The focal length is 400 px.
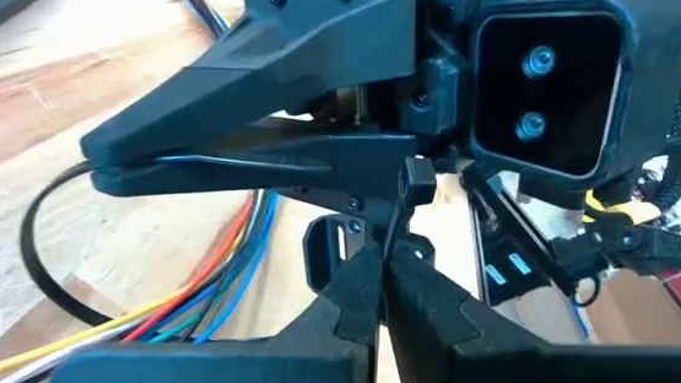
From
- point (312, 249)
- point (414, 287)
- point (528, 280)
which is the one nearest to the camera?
point (414, 287)

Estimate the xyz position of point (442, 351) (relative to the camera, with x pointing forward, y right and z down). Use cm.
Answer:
(6.1, 1.6, 2.5)

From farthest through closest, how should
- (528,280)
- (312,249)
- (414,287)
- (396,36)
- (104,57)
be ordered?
1. (528,280)
2. (104,57)
3. (312,249)
4. (396,36)
5. (414,287)

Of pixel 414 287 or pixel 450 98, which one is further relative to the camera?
pixel 450 98

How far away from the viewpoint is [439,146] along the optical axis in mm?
133

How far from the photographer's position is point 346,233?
0.531 ft

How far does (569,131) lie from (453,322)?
7.1 cm

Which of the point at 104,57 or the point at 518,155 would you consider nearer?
the point at 518,155

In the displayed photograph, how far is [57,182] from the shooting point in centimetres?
15.4

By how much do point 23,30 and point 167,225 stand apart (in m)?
0.109

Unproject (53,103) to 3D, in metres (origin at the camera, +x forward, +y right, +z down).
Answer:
(0.170, -0.124, -0.038)

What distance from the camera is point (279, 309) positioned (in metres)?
0.204

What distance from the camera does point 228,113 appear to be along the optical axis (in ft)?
0.299

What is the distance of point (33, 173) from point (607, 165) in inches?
7.52

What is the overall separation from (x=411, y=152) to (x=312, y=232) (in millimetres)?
73

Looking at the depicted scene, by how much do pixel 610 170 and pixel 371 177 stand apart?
0.207 feet

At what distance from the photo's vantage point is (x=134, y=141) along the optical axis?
3.13 inches

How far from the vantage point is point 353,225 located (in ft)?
0.518

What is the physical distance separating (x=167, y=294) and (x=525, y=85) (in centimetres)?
15.3

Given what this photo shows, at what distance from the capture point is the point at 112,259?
0.155 metres

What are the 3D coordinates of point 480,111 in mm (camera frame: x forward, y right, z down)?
(127, 45, -26)

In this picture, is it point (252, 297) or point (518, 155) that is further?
point (252, 297)

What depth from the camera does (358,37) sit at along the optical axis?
0.335 ft
